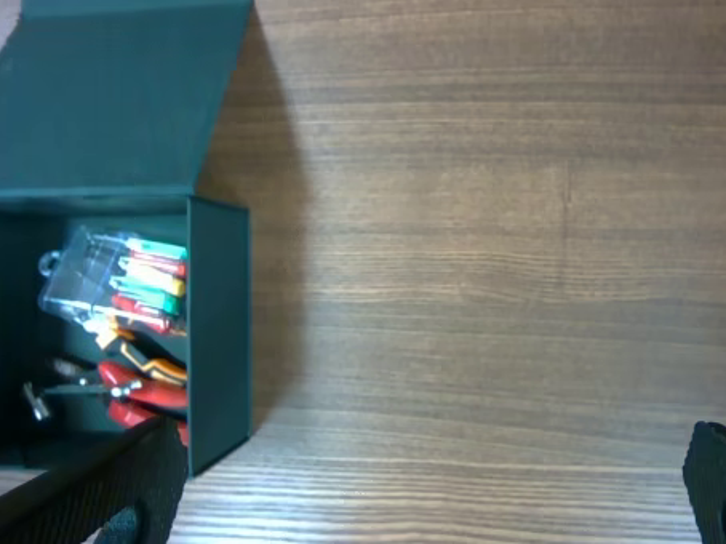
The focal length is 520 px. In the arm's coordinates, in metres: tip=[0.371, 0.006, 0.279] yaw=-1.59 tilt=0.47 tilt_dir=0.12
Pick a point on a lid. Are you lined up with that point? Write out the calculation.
Lid: pixel (87, 120)
Going straight down, the gripper lands at: (465, 315)
Offset right in the picture ≈ -0.265 m
Offset up in the picture ≈ 0.136 m
Picture right, in the arm's axes = (cos(yaw), sin(yaw)) = (cos(-1.59), sin(-1.59)) = (-0.019, -1.000)
Picture up, in the arm's axes = (-sin(yaw), cos(yaw)) = (1.000, -0.019)
Move = offset right × picture right + offset up × picture up = -0.265 × (-0.019, -1.000) + 0.136 × (1.000, -0.019) = (0.141, 0.262) m
New position = tip + move = (0.371, 0.006) + (0.141, 0.262) = (0.512, 0.268) m
Distance to move = √(0.141² + 0.262²) = 0.298 m
Lined up (within 0.02 m)? 0.298 ≥ 0.02, so no
